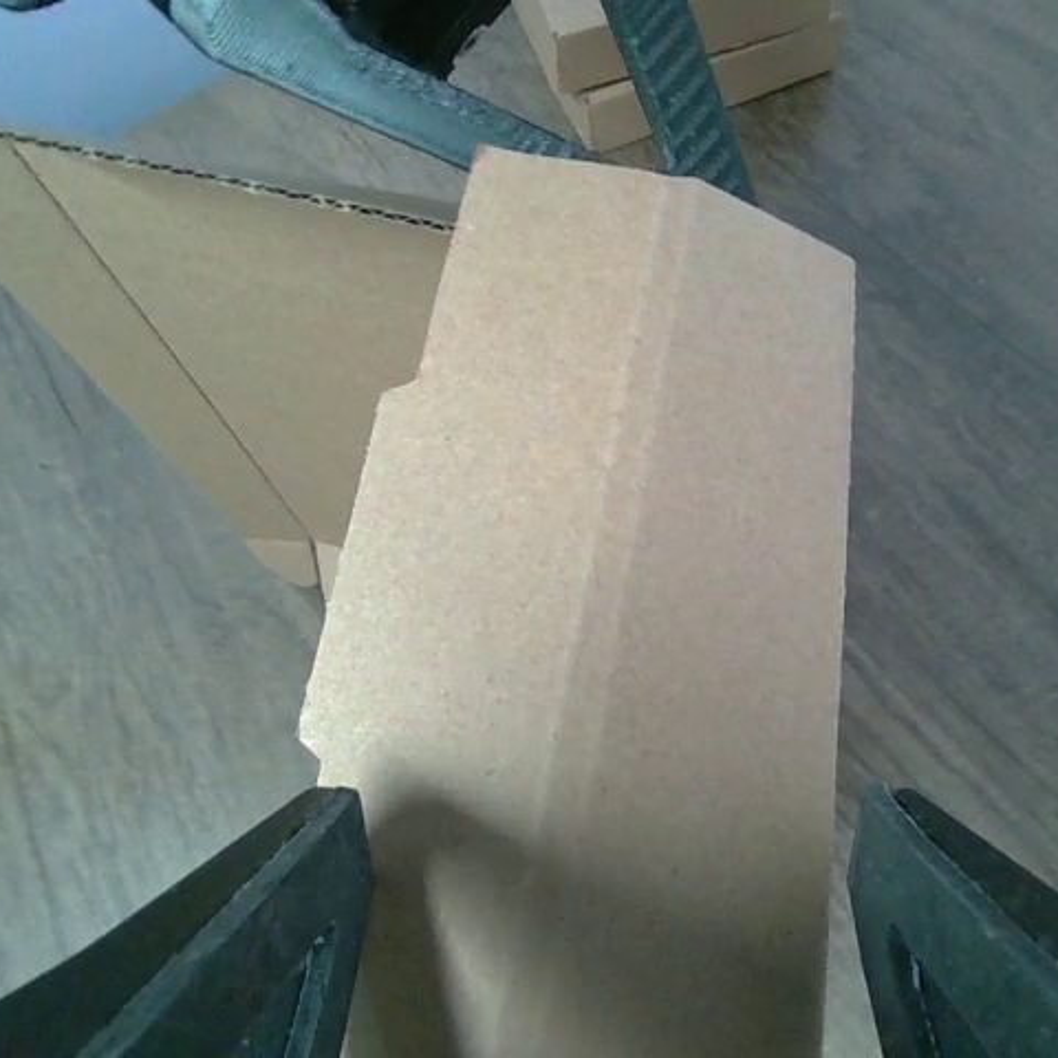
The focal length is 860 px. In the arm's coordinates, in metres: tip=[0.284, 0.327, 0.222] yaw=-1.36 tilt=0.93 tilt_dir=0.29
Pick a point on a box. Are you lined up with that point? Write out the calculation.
Box: at (583, 54)
Going straight down, the gripper lands at: (609, 839)
Gap right in the image ≈ -0.026 m
Gap up in the image ≈ 0.361 m
Image right, in the arm's axes = (cos(yaw), sin(yaw)) = (cos(-1.36), sin(-1.36)) = (0.209, -0.978)
Image up, in the arm's axes = (-sin(yaw), cos(yaw)) = (0.978, 0.209)
Move = gap right × image right + gap up × image up = -0.026 × (0.209, -0.978) + 0.361 × (0.978, 0.209) = (0.348, 0.101) m
Target = tip + move = (0.284, 0.327) + (0.348, 0.101) = (0.632, 0.428) m
Length of the move = √(0.348² + 0.101²) = 0.362 m
Lined up (within 0.02 m)? 0.362 ≥ 0.02, so no
